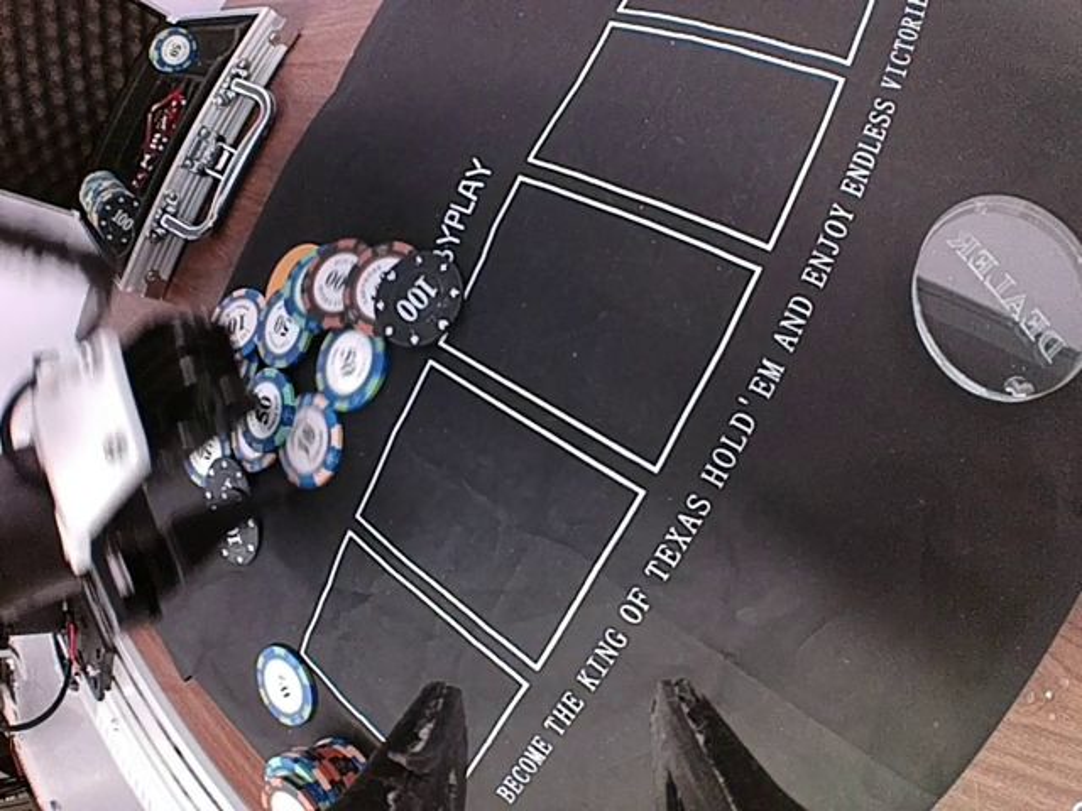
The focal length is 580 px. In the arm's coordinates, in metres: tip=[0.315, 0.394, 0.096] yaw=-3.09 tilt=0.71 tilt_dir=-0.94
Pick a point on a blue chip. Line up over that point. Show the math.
Blue chip: at (288, 691)
Spot straight below the gripper: (667, 622)
Gap right in the picture ≈ -0.174 m
Gap up in the picture ≈ -0.053 m
Picture right, in the arm's axes = (cos(yaw), sin(yaw)) = (cos(-3.09), sin(-3.09)) = (-0.999, -0.052)
Picture up, in the arm's axes = (-sin(yaw), cos(yaw)) = (0.052, -0.999)
Move = gap right × picture right + gap up × picture up = -0.174 × (-0.999, -0.052) + (-0.053) × (0.052, -0.999) = (0.171, 0.062) m
Goal = tip + move = (0.315, 0.394) + (0.171, 0.062) = (0.486, 0.456) m
Distance to move = √(0.171² + 0.062²) = 0.182 m
Lined up before the move (within 0.02 m)? 0.182 ≥ 0.02, so no
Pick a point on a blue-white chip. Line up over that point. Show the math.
Blue-white chip: at (350, 372)
Spot straight below the gripper: (667, 622)
Gap right in the picture ≈ -0.125 m
Gap up in the picture ≈ 0.091 m
Picture right, in the arm's axes = (cos(yaw), sin(yaw)) = (cos(-3.09), sin(-3.09)) = (-0.999, -0.052)
Picture up, in the arm's axes = (-sin(yaw), cos(yaw)) = (0.052, -0.999)
Move = gap right × picture right + gap up × picture up = -0.125 × (-0.999, -0.052) + 0.091 × (0.052, -0.999) = (0.130, -0.084) m
Goal = tip + move = (0.315, 0.394) + (0.130, -0.084) = (0.445, 0.310) m
Distance to move = √(0.130² + (-0.084)²) = 0.155 m
Lined up before the move (within 0.02 m)? 0.155 ≥ 0.02, so no
